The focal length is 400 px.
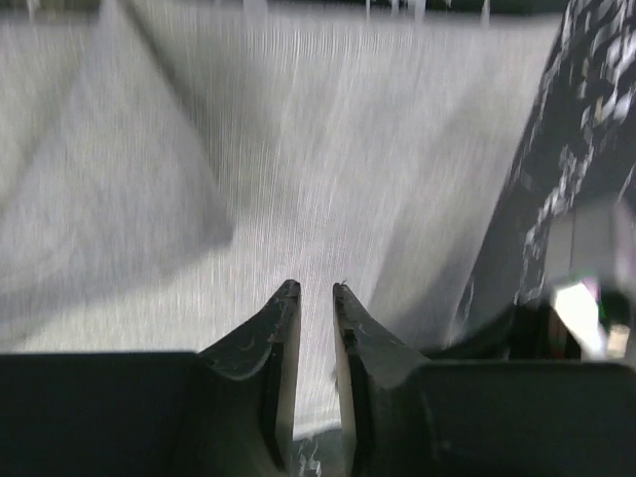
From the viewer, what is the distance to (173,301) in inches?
7.33

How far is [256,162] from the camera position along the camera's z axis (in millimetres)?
162

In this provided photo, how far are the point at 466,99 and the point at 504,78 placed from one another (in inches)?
0.78

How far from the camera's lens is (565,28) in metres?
0.17

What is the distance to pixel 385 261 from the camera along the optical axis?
0.21m

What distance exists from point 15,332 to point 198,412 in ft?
0.60

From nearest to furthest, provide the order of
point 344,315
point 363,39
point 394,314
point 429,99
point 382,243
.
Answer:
point 344,315
point 363,39
point 429,99
point 382,243
point 394,314

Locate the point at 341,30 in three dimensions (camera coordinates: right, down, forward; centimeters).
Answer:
(0.9, -7.6, 14.5)

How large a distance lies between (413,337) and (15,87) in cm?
22.9

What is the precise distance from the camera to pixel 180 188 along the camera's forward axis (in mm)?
158

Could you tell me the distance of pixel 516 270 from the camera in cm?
25.2

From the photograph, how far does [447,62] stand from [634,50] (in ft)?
0.34

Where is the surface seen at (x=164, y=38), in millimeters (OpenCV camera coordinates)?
(-50, -65, 130)

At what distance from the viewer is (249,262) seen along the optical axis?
187 mm

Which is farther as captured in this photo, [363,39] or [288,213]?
[288,213]

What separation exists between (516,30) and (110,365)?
19.2cm

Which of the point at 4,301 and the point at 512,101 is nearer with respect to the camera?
the point at 4,301

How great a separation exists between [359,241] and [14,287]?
0.484 ft

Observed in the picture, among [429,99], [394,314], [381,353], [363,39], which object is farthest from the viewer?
[394,314]

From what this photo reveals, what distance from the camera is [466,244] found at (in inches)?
8.81

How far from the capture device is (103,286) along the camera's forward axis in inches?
6.73

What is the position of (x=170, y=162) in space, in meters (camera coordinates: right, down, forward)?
(-0.056, -0.029, 0.152)

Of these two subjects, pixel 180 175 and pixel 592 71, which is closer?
pixel 180 175
